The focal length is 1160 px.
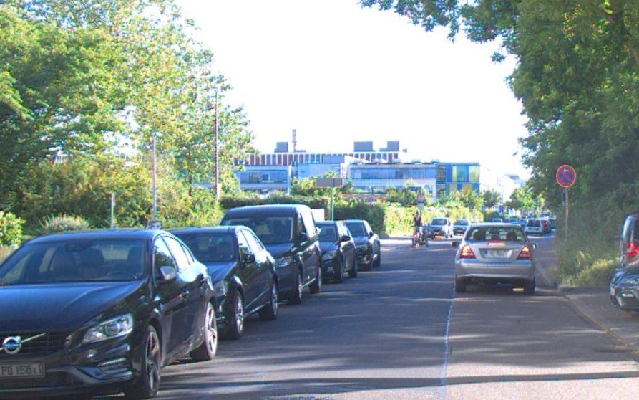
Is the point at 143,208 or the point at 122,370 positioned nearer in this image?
the point at 122,370

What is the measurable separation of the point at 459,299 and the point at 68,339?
44.9ft

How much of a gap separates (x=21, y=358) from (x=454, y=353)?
5.44m

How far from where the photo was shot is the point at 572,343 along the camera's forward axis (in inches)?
570

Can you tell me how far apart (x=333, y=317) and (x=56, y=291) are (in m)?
8.44

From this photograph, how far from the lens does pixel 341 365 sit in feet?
40.0

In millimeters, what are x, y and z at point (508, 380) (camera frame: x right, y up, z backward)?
(1838, -1674, -11138)

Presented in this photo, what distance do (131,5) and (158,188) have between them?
8918 mm

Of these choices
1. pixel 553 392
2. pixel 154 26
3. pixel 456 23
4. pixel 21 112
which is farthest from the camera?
pixel 154 26

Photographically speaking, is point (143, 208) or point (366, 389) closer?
point (366, 389)

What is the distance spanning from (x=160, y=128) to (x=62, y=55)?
898 centimetres

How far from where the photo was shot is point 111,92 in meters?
55.0

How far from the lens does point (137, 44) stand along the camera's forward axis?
58.5 m

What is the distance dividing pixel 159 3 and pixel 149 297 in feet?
171

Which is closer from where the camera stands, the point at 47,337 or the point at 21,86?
the point at 47,337

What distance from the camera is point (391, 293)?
2364 centimetres

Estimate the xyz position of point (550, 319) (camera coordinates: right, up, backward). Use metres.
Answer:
(3.67, -1.81, -18.13)

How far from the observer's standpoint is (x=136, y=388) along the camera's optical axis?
405 inches

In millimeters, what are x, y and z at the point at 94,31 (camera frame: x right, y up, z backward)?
(-11005, 7924, -59385)

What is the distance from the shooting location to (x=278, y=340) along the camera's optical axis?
14.9 metres

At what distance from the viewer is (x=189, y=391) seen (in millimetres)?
10818

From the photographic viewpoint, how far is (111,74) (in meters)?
53.9

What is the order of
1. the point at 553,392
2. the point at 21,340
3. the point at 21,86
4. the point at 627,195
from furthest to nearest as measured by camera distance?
the point at 21,86 → the point at 627,195 → the point at 553,392 → the point at 21,340
